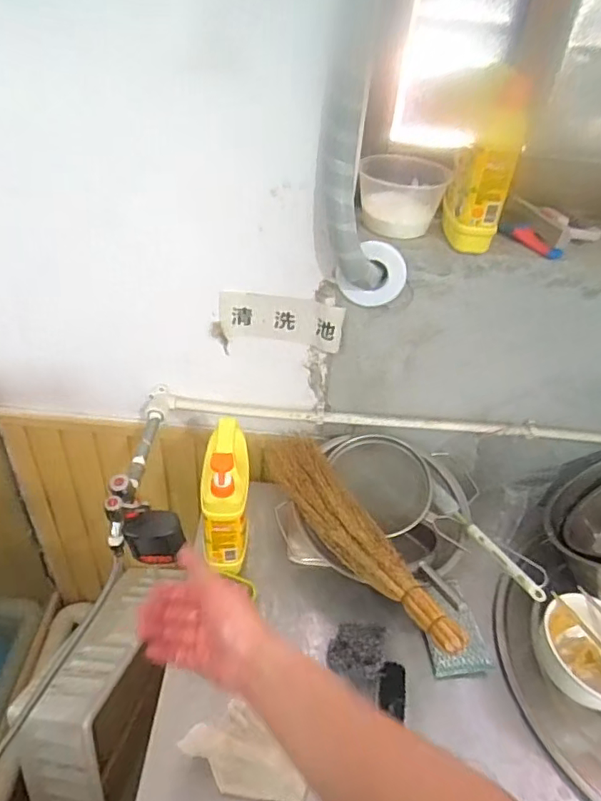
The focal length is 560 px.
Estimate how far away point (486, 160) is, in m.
0.692
